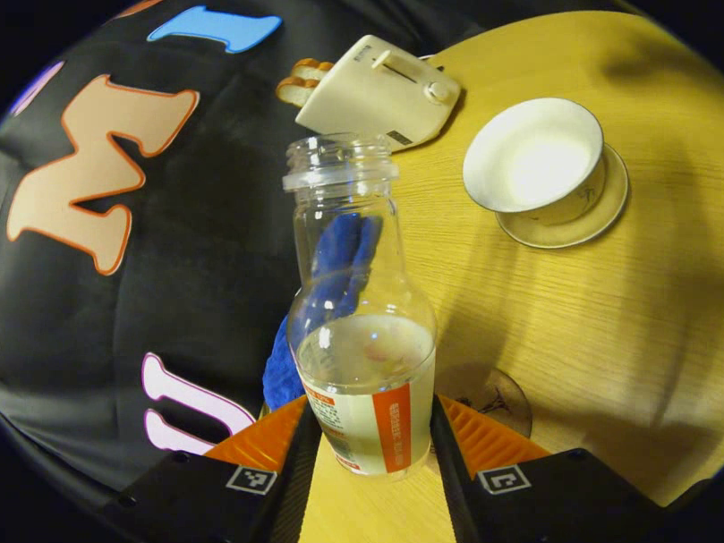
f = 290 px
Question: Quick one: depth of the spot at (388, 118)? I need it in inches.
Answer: 10.5

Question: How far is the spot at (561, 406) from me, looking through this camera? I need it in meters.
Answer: 0.105

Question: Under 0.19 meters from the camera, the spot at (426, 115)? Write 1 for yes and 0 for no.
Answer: 0

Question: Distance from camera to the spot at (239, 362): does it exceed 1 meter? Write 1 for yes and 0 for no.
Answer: 0

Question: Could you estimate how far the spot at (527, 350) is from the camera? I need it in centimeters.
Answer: 13.7

